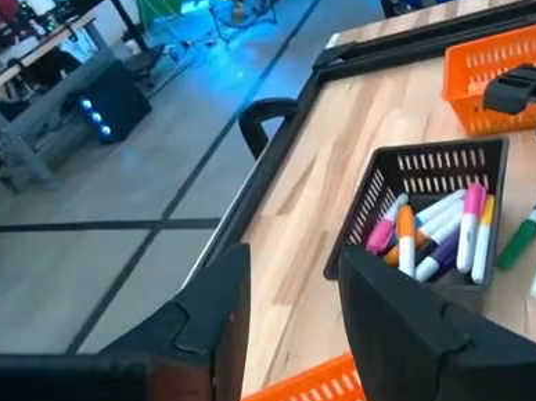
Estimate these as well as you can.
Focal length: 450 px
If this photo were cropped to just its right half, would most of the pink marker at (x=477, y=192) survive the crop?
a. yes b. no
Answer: a
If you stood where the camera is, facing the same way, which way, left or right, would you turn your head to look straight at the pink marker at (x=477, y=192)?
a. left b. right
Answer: b
